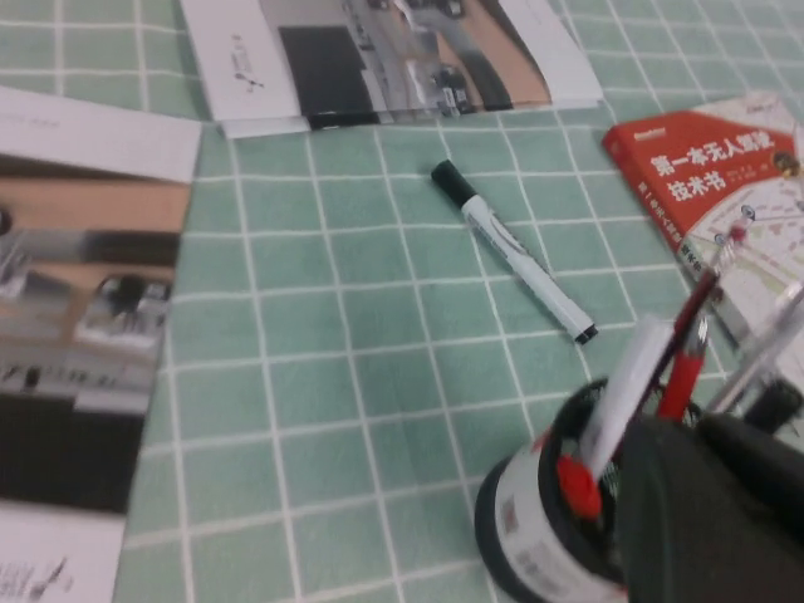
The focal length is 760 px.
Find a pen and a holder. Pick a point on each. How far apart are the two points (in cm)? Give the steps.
Pen: pixel (514, 251), depth ≈ 48.4 cm
Holder: pixel (534, 529), depth ≈ 33.3 cm
Gap across the image ≈ 13.4 cm
Depth gap = 48.4 - 33.3 = 15.1 cm
Distance = sqrt(gap across the image^2 + depth gap^2) = sqrt(13.4^2 + 15.1^2) = 20.2 cm
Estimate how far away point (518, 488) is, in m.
0.352
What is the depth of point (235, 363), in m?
0.406
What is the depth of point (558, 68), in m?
0.583
